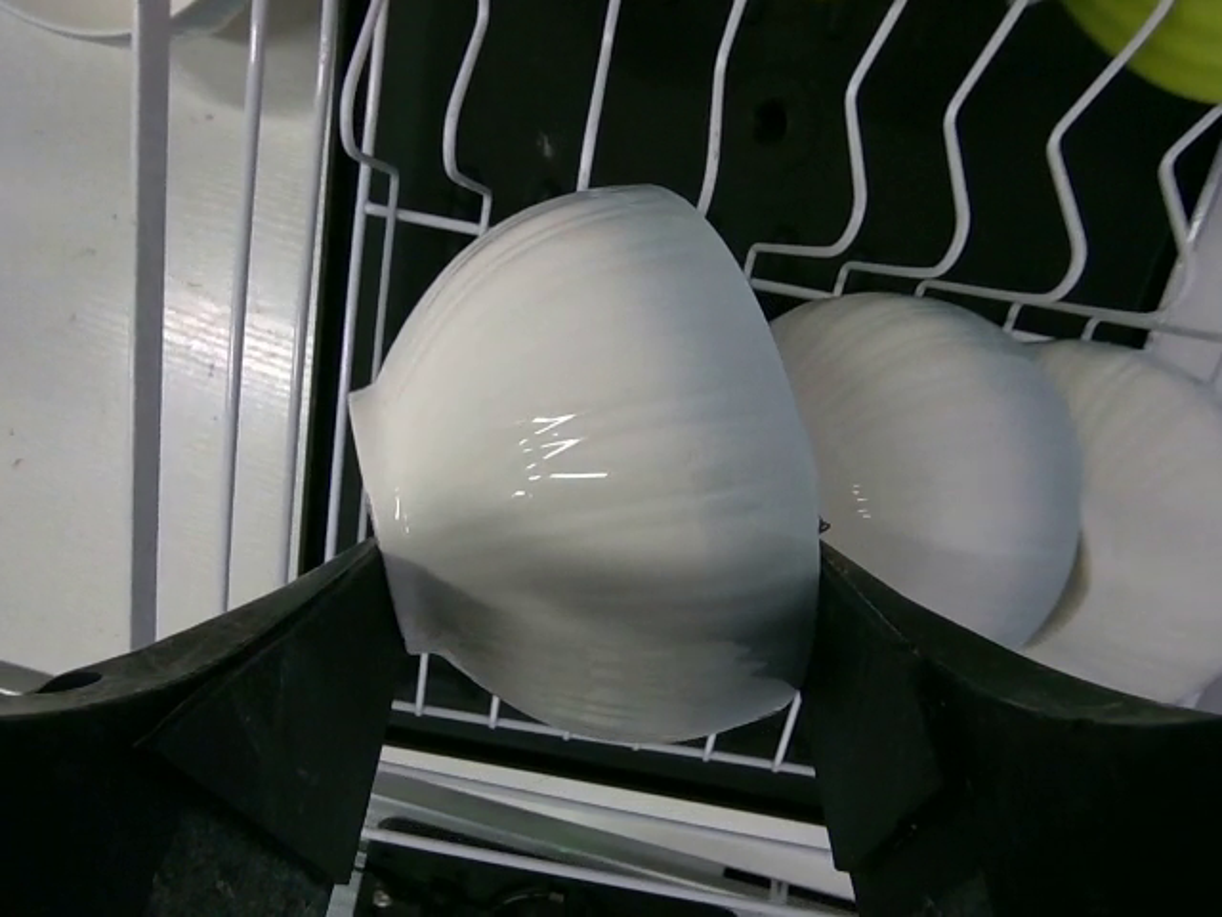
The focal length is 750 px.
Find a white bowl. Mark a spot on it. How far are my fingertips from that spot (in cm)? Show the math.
Where the fingertips would meet: at (599, 547), depth ≈ 14.9 cm
White bowl: at (596, 554), depth ≈ 11.4 cm
Ahead = object depth − fingertip depth = 11.4 − 14.9 = -3.5 cm
Right of the fingertips ≈ 0.1 cm
Down from the fingertips ≈ -0.3 cm
Total distance = √(ahead² + right² + down²) = √((-3.5)² + 0.1² + (-0.3)²) = 3.5 cm
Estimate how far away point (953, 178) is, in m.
0.266
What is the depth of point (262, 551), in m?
0.348
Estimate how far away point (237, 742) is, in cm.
8.2
